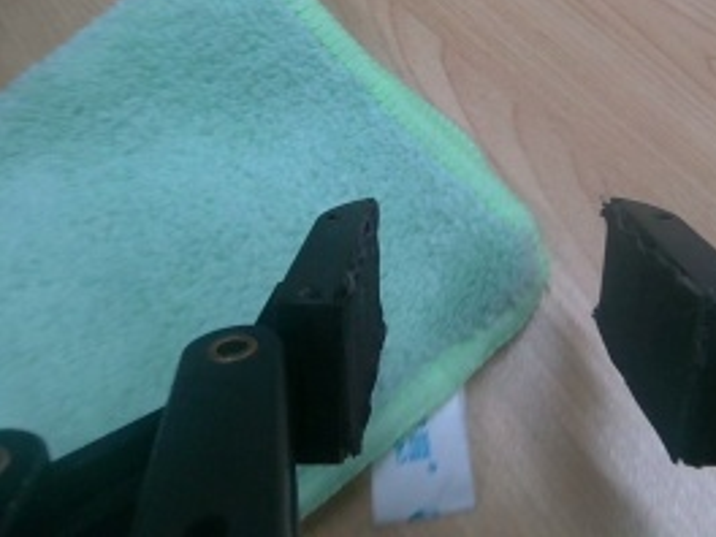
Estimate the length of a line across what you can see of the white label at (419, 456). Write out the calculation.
Actual span ≈ 1.9 cm
Edges: (378, 461), (467, 452)
Span in pixels = √((467 - 378)² + (461 - 452)²) = 89 px
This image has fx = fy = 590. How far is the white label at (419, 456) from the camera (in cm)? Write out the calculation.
Depth = focal length × actual span / span in pixels = 590 × 1.9 / 89 = 12.6 cm
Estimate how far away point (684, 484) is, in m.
0.118
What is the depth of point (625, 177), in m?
0.149
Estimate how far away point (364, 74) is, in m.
0.155
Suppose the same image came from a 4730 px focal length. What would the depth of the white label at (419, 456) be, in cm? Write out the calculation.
Depth = focal length × actual span / span in pixels = 4730 × 1.9 / 89 = 101.0 cm
